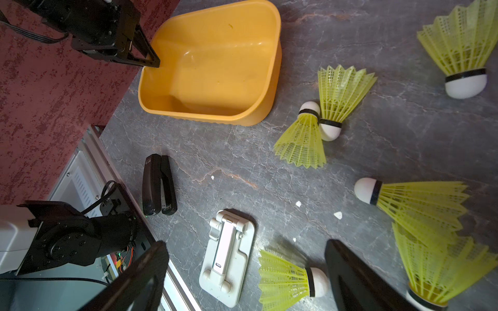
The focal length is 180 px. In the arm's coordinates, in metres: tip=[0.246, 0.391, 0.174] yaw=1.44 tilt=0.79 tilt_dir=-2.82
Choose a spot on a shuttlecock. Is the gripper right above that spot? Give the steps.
Shuttlecock: pixel (345, 86)
Where the gripper would land: (295, 219)
Error right in the image ≈ 0.073 m
Error up in the image ≈ 0.147 m
Image right, in the arm's axes = (cos(yaw), sin(yaw)) = (cos(1.44), sin(1.44)) = (0.130, 0.991)
Image up, in the arm's axes = (-sin(yaw), cos(yaw)) = (-0.991, 0.130)
Move = error right * image right + error up * image up = 0.073 * (0.130, 0.991) + 0.147 * (-0.991, 0.130) = (-0.136, 0.091) m
Target = tip + move = (0.246, 0.391) + (-0.136, 0.091) = (0.110, 0.482) m
Distance to move = sqrt((-0.136)^2 + 0.091^2) = 0.164 m
Lined up (within 0.02 m)? 0.164 >= 0.02, so no
